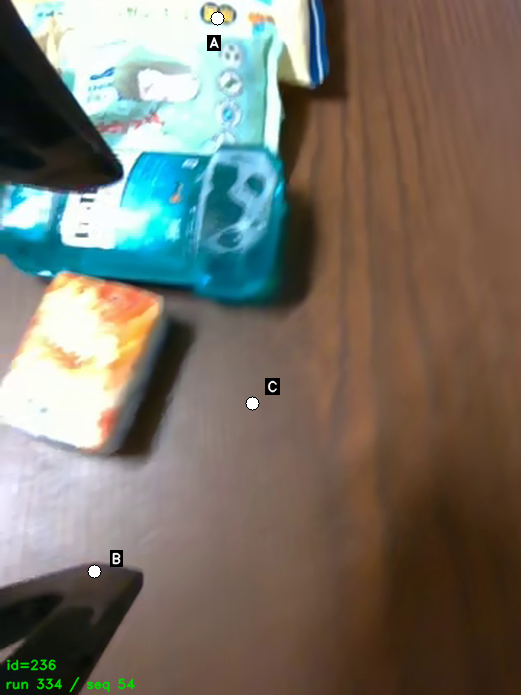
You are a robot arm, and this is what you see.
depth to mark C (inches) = 8.2
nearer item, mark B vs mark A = mark B
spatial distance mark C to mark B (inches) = 5.0
